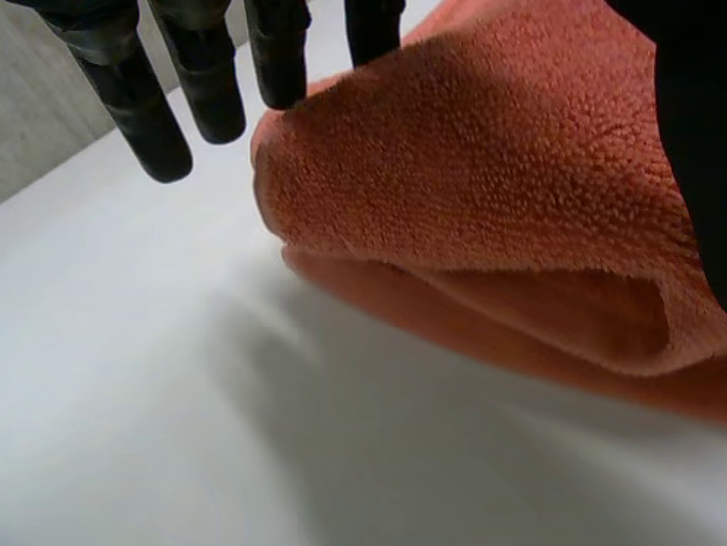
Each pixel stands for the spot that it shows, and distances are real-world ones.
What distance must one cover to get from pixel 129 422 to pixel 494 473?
0.433ft

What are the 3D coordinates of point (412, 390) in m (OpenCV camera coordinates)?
(0.015, 0.036, 0.171)

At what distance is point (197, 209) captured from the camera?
32.7 cm

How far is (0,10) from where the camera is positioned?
52.5 cm

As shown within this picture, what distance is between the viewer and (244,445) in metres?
0.176

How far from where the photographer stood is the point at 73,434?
213 millimetres

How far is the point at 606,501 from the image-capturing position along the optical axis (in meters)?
0.130

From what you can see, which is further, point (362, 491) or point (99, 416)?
point (99, 416)

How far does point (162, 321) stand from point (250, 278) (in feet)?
0.139

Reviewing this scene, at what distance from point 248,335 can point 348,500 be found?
0.087 metres

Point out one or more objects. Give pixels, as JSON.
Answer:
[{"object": "orange towel", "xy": [507, 172]}]

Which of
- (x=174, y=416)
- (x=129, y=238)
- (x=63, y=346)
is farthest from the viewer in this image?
(x=129, y=238)

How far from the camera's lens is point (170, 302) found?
25.9 centimetres

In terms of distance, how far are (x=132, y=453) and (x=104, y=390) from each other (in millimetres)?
45

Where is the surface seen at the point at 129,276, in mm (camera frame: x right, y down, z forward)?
(-119, 2, 298)

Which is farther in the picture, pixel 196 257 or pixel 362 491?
pixel 196 257

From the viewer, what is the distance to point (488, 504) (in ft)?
0.452

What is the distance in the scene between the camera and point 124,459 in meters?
0.191
